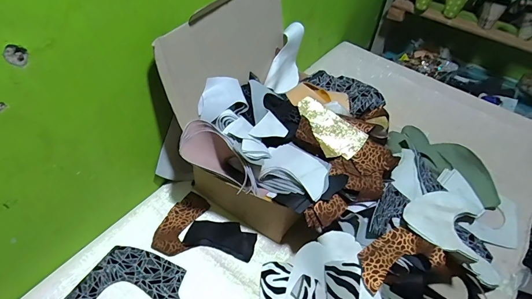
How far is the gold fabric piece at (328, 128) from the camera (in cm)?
55.2
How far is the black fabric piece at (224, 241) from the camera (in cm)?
57.2
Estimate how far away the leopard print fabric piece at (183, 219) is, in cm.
58.9
